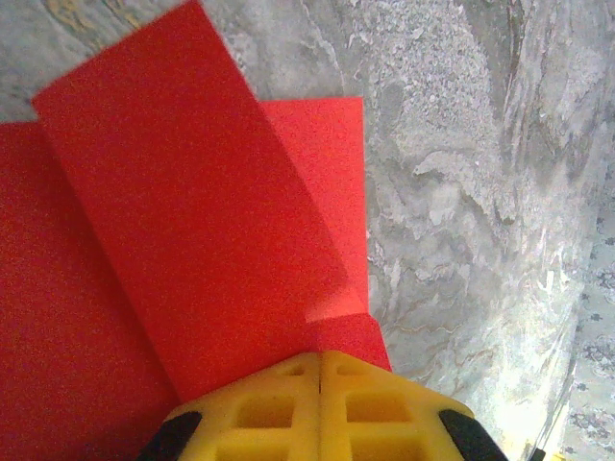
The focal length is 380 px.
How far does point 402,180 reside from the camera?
0.114 meters

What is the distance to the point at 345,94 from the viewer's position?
0.292ft

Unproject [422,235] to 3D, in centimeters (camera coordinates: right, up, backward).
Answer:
(3.8, -0.2, -13.0)

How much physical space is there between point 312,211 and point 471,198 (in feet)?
0.352

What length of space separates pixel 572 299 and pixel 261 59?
1.600 feet

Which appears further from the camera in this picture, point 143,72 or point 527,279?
point 527,279

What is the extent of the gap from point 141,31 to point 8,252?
0.034 m

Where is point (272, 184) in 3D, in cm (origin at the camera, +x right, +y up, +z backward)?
(-0.7, 0.8, -6.6)

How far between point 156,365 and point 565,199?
338mm

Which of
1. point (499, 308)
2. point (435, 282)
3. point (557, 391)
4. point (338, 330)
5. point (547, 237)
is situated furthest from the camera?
point (557, 391)

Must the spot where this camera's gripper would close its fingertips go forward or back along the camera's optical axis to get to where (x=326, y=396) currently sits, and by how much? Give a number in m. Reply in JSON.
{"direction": "back", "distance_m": 0.025}

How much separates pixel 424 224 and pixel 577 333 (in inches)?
23.57

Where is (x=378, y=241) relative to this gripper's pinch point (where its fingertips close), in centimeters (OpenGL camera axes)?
(1.8, 3.2, -1.7)

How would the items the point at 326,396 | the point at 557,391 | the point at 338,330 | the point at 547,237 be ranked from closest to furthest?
1. the point at 326,396
2. the point at 338,330
3. the point at 547,237
4. the point at 557,391

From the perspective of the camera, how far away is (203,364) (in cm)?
6.9

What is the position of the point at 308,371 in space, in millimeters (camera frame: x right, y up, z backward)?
(-1, -29, -78)

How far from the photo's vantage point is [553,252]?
0.301 m

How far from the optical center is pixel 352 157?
0.093 metres

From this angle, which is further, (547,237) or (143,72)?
(547,237)

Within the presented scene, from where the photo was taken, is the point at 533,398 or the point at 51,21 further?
the point at 533,398

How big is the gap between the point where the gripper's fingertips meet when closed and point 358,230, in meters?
0.038

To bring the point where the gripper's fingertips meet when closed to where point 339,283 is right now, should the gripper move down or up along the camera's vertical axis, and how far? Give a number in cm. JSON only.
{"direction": "up", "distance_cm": 2.4}

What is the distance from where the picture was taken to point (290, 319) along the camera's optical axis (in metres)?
0.077

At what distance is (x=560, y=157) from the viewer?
0.869 feet

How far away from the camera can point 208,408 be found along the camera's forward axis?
6.4 centimetres

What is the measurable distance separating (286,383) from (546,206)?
253 millimetres

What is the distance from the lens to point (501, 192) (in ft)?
0.600
